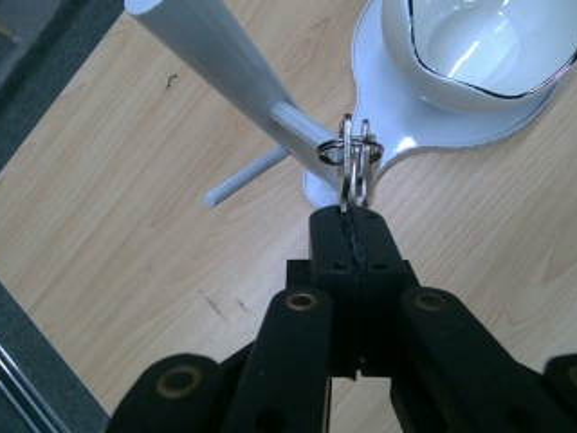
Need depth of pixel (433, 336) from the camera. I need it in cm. 6.2 cm.
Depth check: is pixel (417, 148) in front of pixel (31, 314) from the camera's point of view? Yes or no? Yes.
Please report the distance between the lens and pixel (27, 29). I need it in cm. 121.8 cm.
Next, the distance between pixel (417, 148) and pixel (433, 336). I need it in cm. 27.5 cm.
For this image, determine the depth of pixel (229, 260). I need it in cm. 35.5 cm.
